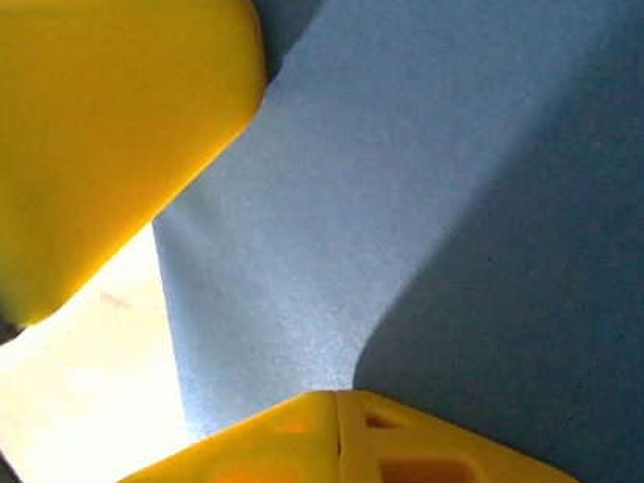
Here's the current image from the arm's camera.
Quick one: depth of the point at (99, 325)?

I'd say 16.4 centimetres.

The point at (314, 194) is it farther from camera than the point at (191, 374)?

no

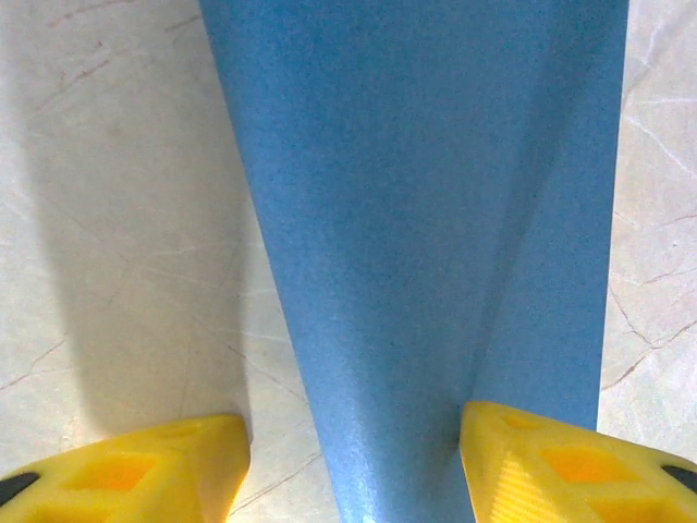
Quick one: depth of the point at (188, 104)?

I'd say 6.5 centimetres.

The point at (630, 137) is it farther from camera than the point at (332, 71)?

yes

